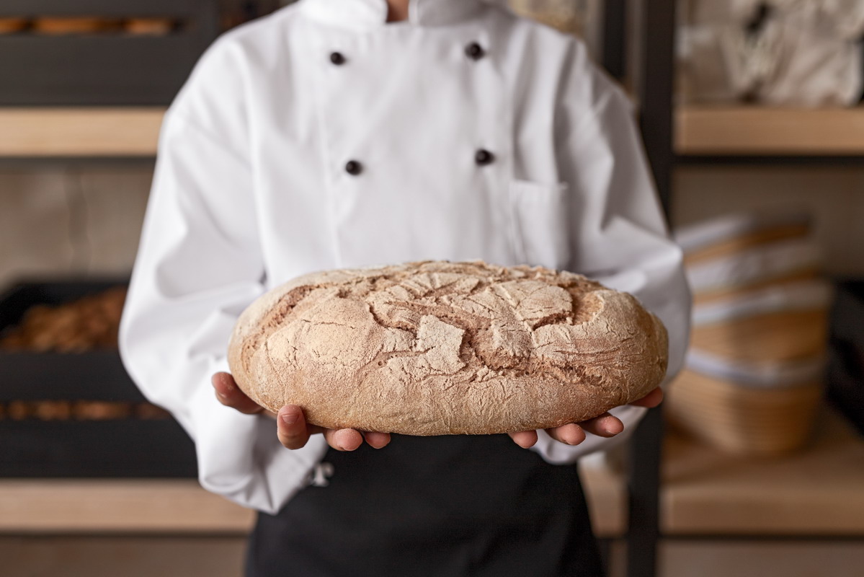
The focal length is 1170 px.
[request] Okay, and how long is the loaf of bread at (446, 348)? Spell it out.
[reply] Thirty-two centimetres
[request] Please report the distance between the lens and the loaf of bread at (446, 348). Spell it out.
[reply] Eighty-five centimetres
